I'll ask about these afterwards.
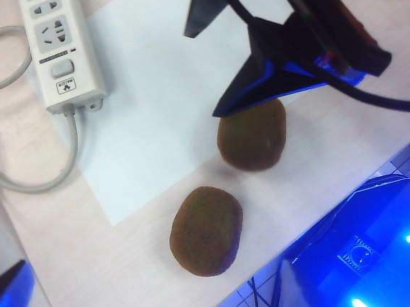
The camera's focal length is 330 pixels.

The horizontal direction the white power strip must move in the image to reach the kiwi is right.
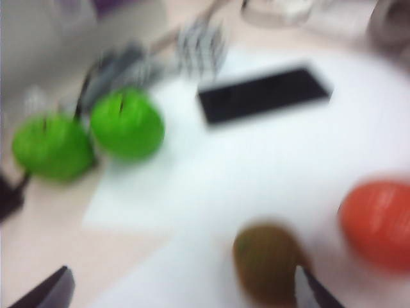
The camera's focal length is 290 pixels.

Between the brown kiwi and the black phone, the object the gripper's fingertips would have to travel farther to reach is the black phone.
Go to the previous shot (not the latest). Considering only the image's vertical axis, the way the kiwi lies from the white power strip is down.
